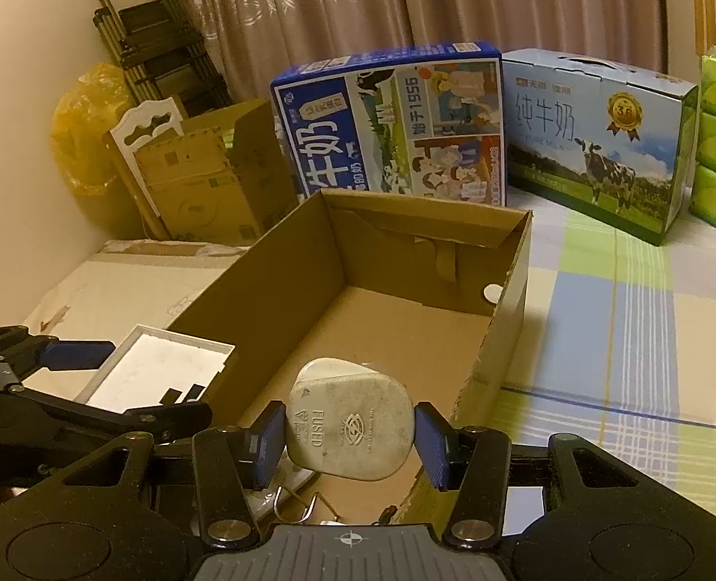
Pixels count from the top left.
The camera sees the white plug near (352, 428) at a depth of 124 mm.
Depth-wise, of the white tray near (152, 372) and the surface at (307, 74), the nearer is the white tray near (152, 372).
The estimated distance from the white plug near (352, 428) to the white tray near (152, 372) is 168 mm.
The camera sees the surface at (19, 452) at a depth of 96 mm.
In this photo, of the surface at (197, 187) and the surface at (161, 231), the more distant one is the surface at (161, 231).
The z-distance from the camera to the surface at (669, 107) is 320 mm.
The surface at (392, 1) has a depth from the camera of 1186 mm.
